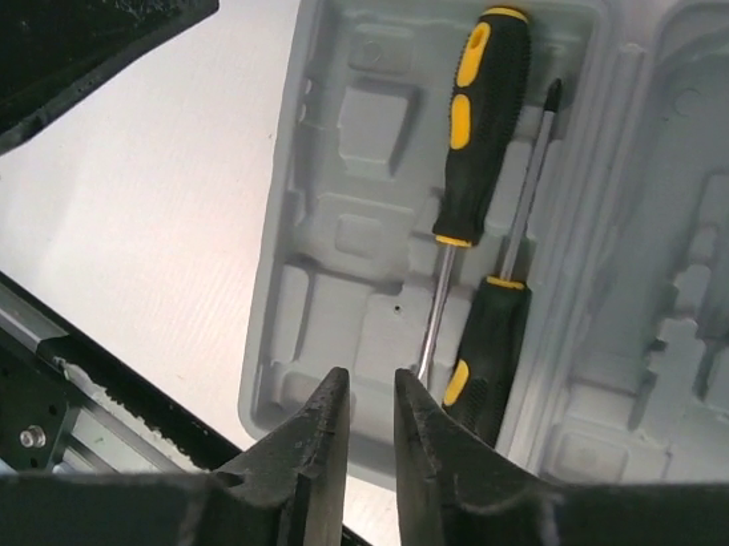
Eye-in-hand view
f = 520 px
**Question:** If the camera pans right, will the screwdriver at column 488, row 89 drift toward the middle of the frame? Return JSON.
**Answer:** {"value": "yes"}

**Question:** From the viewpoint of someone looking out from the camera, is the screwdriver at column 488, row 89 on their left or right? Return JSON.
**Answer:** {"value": "right"}

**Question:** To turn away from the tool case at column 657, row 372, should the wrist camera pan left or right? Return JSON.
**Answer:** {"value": "left"}

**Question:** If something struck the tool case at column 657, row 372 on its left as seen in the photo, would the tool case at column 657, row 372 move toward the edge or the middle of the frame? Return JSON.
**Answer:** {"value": "the edge"}

